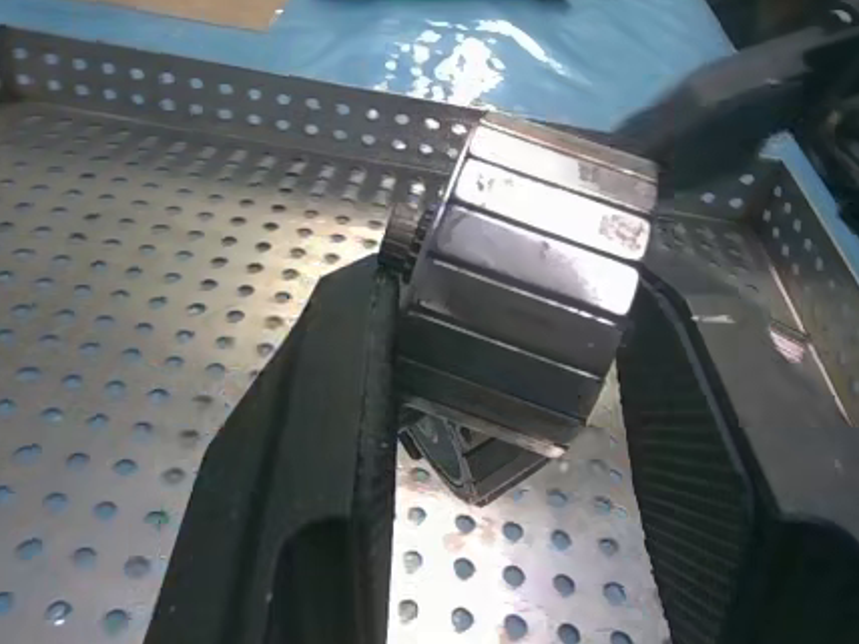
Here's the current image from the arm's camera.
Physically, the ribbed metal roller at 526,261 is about 0.049 meters in length.
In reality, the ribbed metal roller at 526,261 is 0.024 meters wide.
